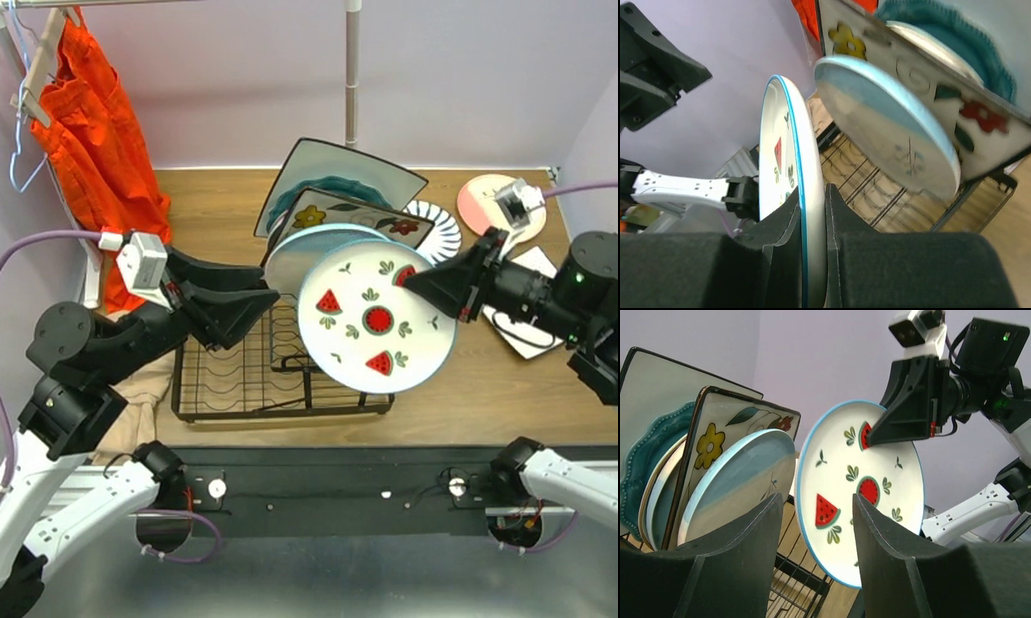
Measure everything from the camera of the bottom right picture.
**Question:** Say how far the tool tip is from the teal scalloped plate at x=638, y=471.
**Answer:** 22.1 centimeters

